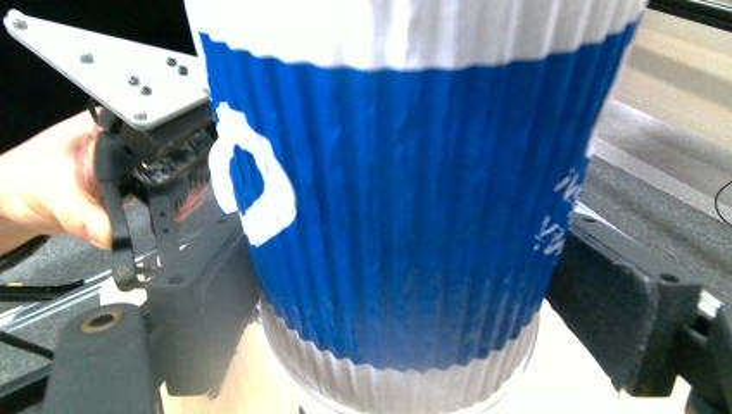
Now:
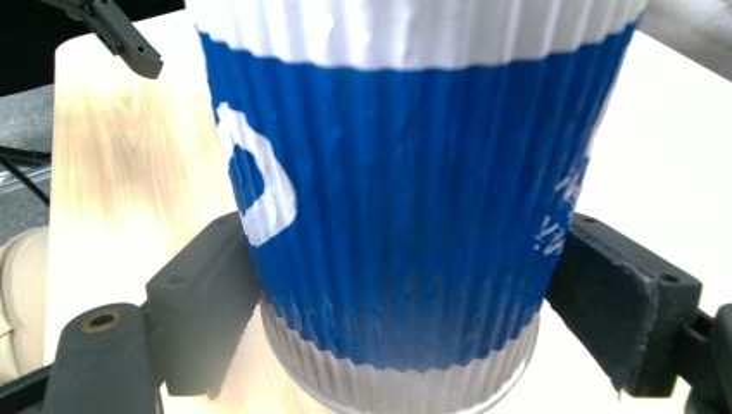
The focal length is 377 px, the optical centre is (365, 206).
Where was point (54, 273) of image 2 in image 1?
out of view
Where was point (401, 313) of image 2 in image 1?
moved
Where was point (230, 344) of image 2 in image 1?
on the gripper
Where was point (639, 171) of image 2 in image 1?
out of view
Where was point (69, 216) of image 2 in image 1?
out of view
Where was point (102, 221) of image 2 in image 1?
out of view
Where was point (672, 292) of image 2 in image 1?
on the gripper
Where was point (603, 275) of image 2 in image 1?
on the gripper
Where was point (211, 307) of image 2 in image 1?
on the gripper
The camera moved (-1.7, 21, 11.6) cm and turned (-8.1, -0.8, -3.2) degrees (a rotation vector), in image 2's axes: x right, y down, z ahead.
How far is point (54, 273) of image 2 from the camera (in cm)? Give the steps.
Same point in image 1: out of view, so can't triangulate
Depth by eye ≈ 26.4 cm
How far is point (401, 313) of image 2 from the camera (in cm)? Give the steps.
Same point in image 1: it moved, so can't triangulate
Depth by eye ≈ 6.1 cm
